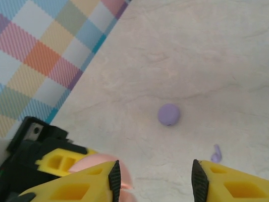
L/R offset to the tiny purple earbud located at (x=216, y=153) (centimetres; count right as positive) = +11.3
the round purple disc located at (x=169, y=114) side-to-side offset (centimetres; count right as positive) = +3.2
